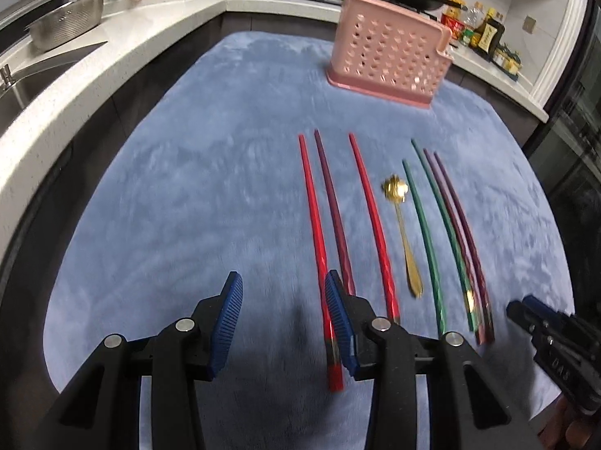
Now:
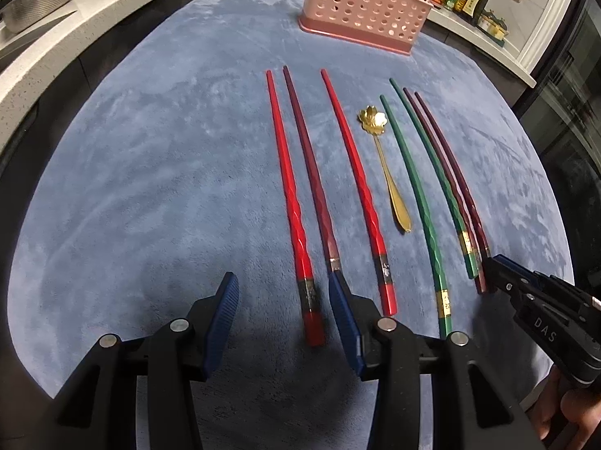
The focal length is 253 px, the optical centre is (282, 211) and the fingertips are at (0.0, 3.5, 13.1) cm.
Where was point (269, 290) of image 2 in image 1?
[302, 348]
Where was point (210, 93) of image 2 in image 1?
[247, 157]
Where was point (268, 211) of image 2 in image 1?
[302, 280]
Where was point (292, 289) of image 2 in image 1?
[321, 346]
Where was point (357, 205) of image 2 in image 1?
[377, 272]
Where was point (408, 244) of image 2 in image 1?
[418, 306]
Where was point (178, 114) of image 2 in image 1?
[217, 177]
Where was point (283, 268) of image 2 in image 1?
[313, 329]
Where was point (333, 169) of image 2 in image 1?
[358, 240]
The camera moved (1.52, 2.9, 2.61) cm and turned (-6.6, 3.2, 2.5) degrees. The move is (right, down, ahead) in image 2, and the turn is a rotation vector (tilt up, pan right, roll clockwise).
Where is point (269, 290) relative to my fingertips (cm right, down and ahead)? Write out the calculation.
Same point in image 1: (302, 348)
Lens distortion: too large to triangulate
Depth by eye ≈ 13.9 cm
Right of the camera ≈ -0.7 cm
Down from the camera ≈ 4.5 cm
From the fingertips = (right, down, depth) - fingertips = (-0.7, 4.5, 13.9) - (0.0, 3.5, 13.1) = (-0.7, 1.0, 0.8) cm
Between the fingers? maybe
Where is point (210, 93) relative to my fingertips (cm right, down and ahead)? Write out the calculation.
Same point in image 1: (247, 157)
Lens distortion: too large to triangulate
Depth by eye ≈ 20.6 cm
Right of the camera ≈ -6.6 cm
Down from the camera ≈ -10.7 cm
From the fingertips = (right, down, depth) - fingertips = (-6.6, -10.7, 20.6) - (0.0, 3.5, 13.1) = (-6.6, -14.2, 7.5) cm
Between the fingers? no
